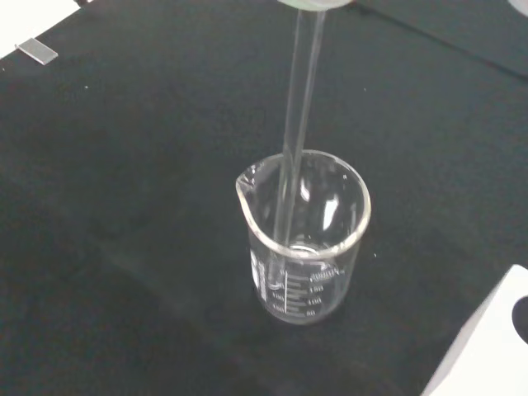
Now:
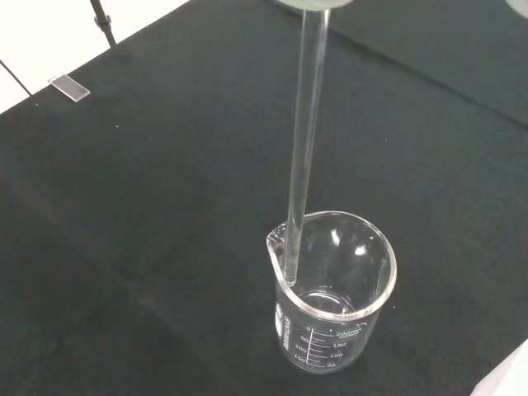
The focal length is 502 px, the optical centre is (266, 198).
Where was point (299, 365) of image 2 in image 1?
[278, 316]
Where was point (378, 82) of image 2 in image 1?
[357, 33]
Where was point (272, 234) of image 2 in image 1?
[242, 178]
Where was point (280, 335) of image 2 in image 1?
[257, 285]
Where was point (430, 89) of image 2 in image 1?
[411, 38]
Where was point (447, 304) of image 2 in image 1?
[430, 250]
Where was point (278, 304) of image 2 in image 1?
[252, 251]
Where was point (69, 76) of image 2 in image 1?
[37, 39]
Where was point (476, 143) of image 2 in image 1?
[458, 91]
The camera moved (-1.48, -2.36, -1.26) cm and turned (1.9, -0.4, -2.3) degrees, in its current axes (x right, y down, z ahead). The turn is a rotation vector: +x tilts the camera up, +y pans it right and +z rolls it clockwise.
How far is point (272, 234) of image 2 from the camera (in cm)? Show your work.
In image 1: (242, 178)
Lens distortion: small
With the camera's turn undone = (242, 178) rotated by (-1.9, 0.4, 2.3) degrees = (246, 194)
Parallax in y = 194 - 234 = -40 px
Pixels from centre = 194 - 198 = -4 px
Depth = (focal length * move down - pixels from centre * move ahead) / parallax = (502 * (-2.36) - (-4) * (-1.26)) / (-40) = (-1184.72 - 5.04) / (-40) = -1189.76 / (-40) = 29.7 cm
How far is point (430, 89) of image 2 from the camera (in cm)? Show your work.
In image 1: (411, 38)
Lens distortion: small
With the camera's turn undone = (411, 38) rotated by (-1.9, 0.4, 2.3) degrees = (419, 62)
Parallax in y = 62 - 89 = -27 px
Pixels from centre = 62 - 198 = -136 px
Depth = (focal length * move down - pixels from centre * move ahead) / parallax = (502 * (-2.36) - (-136) * (-1.26)) / (-27) = (-1184.72 - 171.36) / (-27) = -1356.08 / (-27) = 50.2 cm
